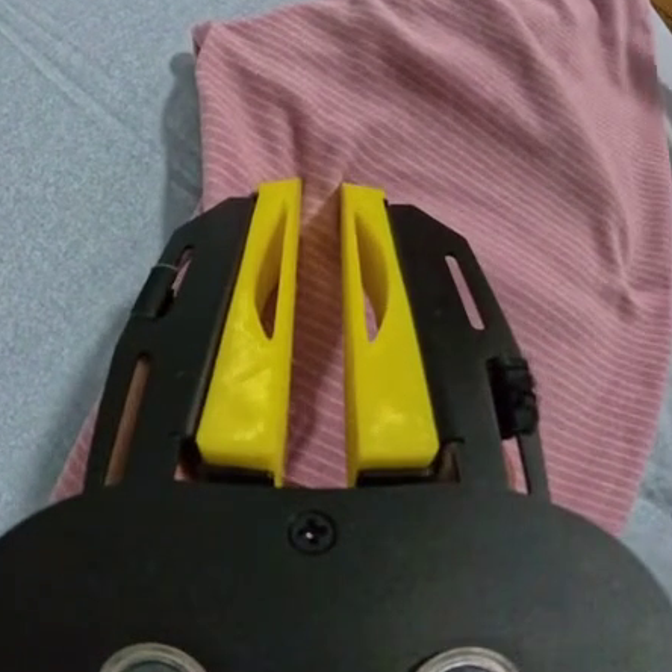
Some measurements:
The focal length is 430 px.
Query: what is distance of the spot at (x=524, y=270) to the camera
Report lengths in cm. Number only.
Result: 18.5
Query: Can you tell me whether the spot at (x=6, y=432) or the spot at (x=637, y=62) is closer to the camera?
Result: spot at (x=6, y=432)
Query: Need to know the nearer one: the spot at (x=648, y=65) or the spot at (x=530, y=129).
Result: spot at (x=530, y=129)
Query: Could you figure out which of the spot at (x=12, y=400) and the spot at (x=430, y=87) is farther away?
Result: spot at (x=430, y=87)
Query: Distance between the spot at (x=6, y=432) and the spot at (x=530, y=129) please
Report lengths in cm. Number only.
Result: 27.9
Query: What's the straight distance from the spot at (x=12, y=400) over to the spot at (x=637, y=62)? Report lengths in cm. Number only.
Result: 42.9
